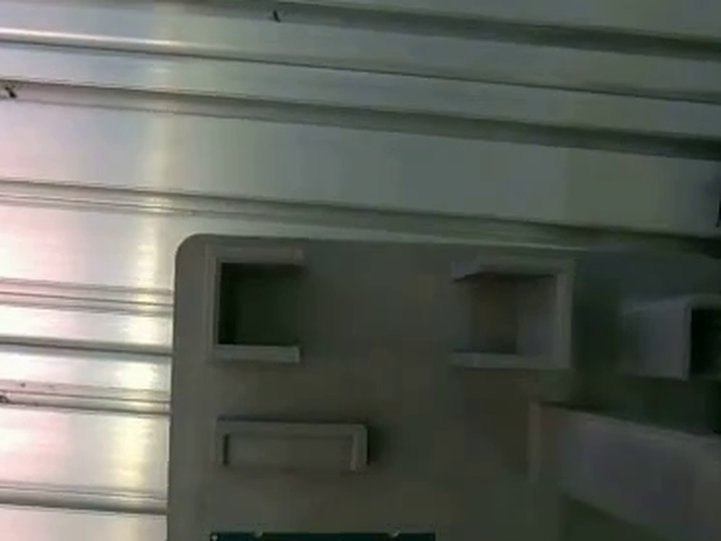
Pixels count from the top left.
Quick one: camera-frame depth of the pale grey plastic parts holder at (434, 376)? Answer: ~12.0 in
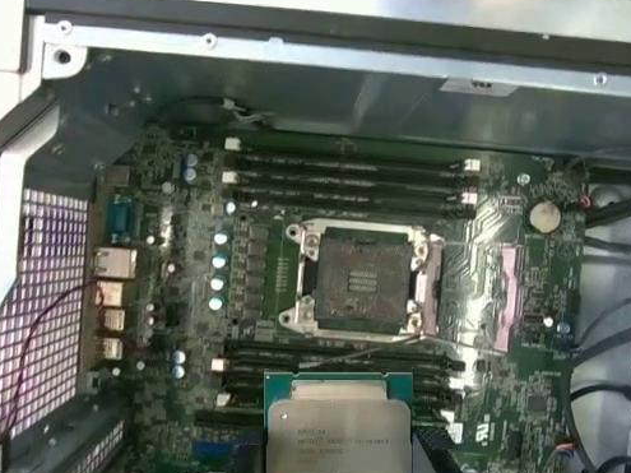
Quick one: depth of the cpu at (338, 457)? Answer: ~5.8 in
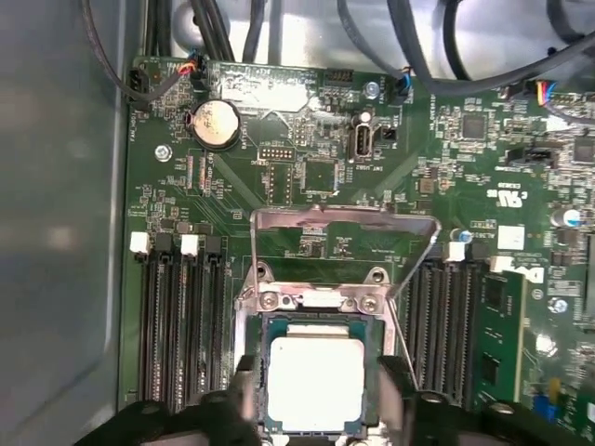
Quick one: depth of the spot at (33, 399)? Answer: ~4.4 in
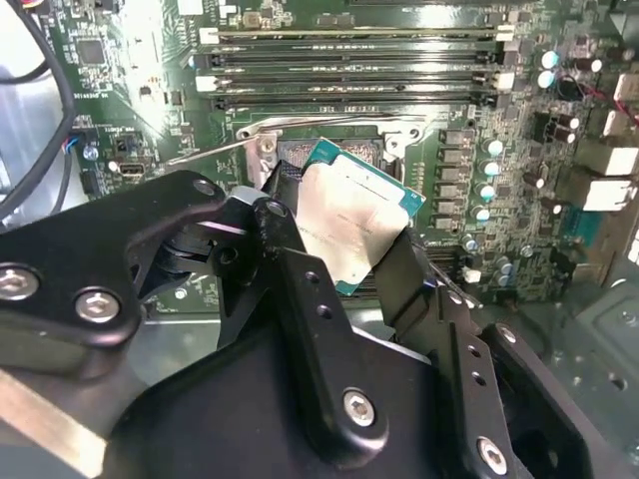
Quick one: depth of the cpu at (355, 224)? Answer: ~5.9 in
